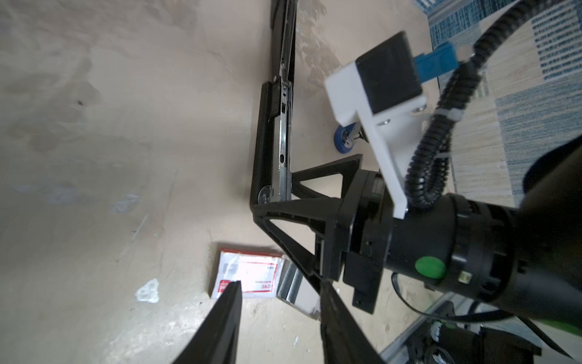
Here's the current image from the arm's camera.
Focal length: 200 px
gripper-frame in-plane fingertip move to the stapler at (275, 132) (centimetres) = left by 0.2 / up by 3.0
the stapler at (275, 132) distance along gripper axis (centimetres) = 15.1
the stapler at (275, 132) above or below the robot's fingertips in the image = above
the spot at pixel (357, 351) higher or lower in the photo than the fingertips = lower
